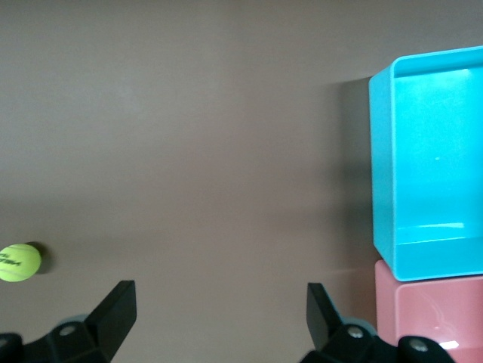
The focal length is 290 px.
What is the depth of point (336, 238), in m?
0.52
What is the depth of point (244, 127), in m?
0.49
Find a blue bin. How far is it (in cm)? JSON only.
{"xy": [385, 189], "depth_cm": 43.7}
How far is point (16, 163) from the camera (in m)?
0.51
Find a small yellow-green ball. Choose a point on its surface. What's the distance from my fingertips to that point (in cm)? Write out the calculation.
Where the fingertips would meet: pixel (224, 289), depth ≈ 16.4 cm
Small yellow-green ball: pixel (19, 262), depth ≈ 49.0 cm
Ahead = object depth − fingertip depth = 49.0 − 16.4 = 32.6 cm
Right of the fingertips ≈ -36.8 cm
Down from the fingertips ≈ 7.6 cm
Total distance = √(ahead² + right² + down²) = √(32.6² + (-36.8)² + 7.6²) = 49.7 cm
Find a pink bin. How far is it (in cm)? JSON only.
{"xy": [430, 310], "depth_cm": 53.7}
